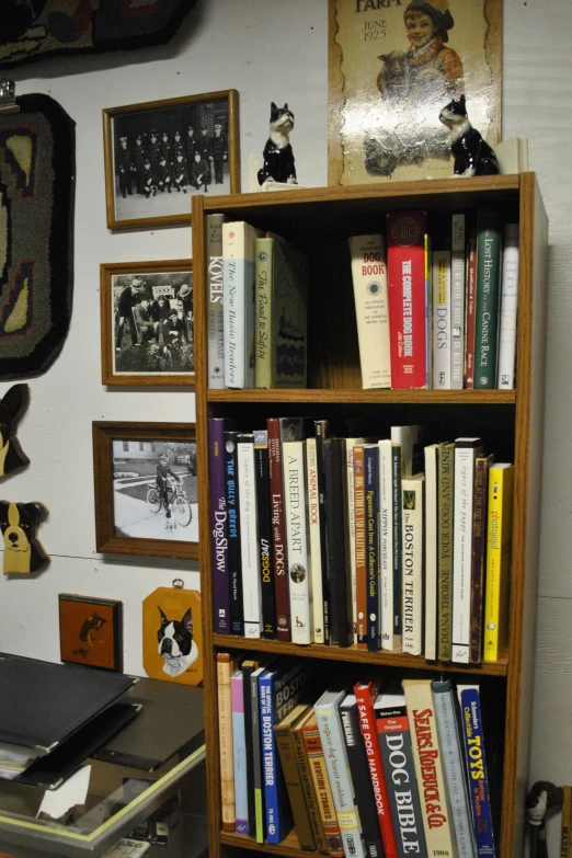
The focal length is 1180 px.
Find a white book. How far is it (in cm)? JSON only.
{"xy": [462, 544], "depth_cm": 149.6}
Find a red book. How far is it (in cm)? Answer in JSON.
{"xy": [407, 297], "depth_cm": 153.0}
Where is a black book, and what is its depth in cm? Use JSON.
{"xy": [338, 544], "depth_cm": 156.5}
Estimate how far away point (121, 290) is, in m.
1.96
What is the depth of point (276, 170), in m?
1.60
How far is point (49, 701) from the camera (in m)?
1.71
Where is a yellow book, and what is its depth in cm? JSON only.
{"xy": [499, 562], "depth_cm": 149.2}
